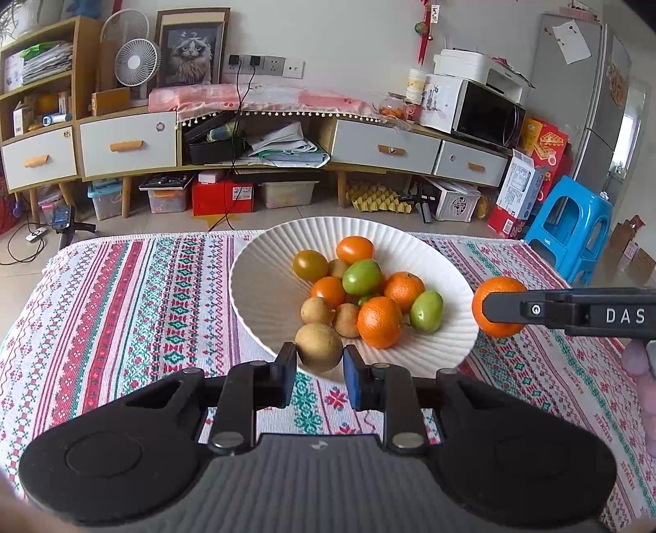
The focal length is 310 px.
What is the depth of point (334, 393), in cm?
20.7
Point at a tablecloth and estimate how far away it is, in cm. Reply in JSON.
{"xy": [123, 311], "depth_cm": 23.5}
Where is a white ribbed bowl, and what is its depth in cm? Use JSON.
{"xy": [262, 303], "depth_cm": 23.0}
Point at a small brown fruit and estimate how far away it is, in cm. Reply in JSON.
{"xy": [318, 346], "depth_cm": 14.9}
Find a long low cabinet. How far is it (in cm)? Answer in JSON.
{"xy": [254, 139], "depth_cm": 100.9}
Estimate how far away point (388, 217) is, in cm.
124.4
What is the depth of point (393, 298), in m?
0.249
